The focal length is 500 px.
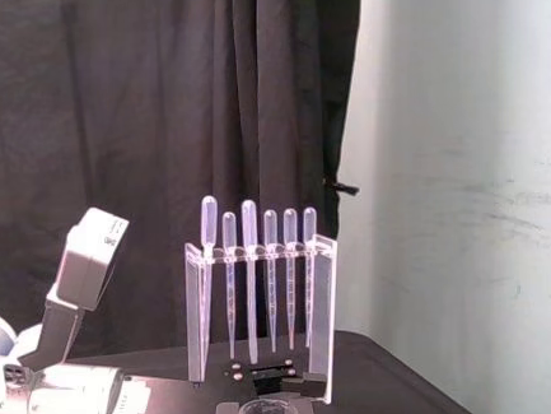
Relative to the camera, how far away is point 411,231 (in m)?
1.15

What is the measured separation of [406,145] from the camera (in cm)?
115.5

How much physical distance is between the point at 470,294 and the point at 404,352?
0.30 meters

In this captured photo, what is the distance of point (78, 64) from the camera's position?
3.575 feet

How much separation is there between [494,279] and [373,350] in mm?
319

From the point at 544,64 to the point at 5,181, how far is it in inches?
42.16

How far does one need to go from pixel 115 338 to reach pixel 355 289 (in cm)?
66.6

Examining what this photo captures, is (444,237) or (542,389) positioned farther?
(444,237)

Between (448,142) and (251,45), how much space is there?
42.5 cm

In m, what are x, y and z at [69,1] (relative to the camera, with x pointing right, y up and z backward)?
(-0.443, 0.441, -1.069)

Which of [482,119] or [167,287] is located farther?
[167,287]

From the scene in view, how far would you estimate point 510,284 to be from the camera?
2.880ft

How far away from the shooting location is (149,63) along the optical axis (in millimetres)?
1115

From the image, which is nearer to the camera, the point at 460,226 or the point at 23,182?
the point at 460,226

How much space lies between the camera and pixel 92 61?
1094 millimetres

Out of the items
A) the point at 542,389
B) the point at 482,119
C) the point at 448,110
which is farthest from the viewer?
the point at 448,110

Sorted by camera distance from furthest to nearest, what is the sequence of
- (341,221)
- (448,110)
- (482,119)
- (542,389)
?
(341,221) > (448,110) > (482,119) > (542,389)

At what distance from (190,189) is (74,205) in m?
0.28

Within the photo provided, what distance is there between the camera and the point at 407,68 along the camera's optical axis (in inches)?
44.77

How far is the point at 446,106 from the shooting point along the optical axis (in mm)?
1021

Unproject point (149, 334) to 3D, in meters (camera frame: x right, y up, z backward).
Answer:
(-0.311, -0.315, -1.201)

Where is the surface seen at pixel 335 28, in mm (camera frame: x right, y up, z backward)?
(124, 374, -1095)

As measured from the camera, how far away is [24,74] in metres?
1.07
